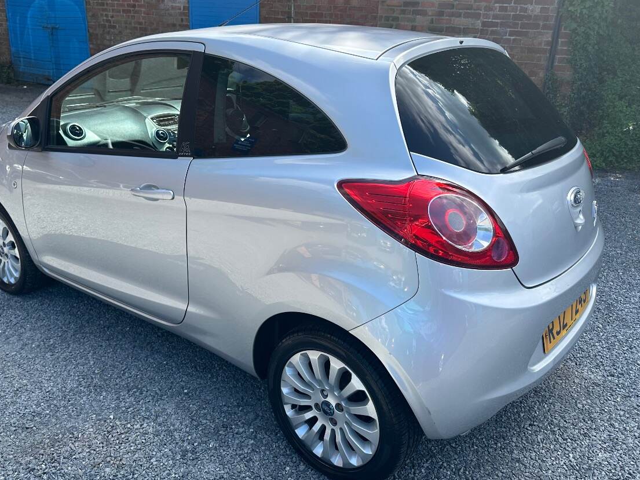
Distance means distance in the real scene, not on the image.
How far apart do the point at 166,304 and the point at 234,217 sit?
27.2 inches

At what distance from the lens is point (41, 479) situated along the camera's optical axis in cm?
252

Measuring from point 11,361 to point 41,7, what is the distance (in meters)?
11.7

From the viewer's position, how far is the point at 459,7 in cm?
818

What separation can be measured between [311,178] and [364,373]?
2.43 ft

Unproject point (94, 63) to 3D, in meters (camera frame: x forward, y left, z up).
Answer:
(3.29, 1.20, 0.94)

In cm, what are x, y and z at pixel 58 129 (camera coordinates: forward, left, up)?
(344, 146, 62)

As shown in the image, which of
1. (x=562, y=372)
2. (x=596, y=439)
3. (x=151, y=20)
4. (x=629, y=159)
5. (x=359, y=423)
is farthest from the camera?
(x=151, y=20)

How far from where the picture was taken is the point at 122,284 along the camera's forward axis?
3185 mm

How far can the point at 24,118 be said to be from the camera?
11.6 ft

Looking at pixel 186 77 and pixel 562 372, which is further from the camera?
pixel 562 372

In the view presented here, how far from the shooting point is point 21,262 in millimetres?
3868

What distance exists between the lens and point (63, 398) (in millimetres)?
3055

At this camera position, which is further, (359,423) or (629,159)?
(629,159)

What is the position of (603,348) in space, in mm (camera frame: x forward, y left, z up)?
(3636, -1598, -610)

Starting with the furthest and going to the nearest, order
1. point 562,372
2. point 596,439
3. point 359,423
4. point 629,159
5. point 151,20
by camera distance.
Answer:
point 151,20, point 629,159, point 562,372, point 596,439, point 359,423

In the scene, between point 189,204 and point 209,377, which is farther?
point 209,377

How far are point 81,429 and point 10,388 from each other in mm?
556

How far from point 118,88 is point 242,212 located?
56.2 inches

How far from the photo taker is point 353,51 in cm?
252

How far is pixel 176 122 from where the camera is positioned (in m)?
2.97

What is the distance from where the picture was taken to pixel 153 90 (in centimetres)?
337

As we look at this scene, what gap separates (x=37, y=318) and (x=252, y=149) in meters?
2.10
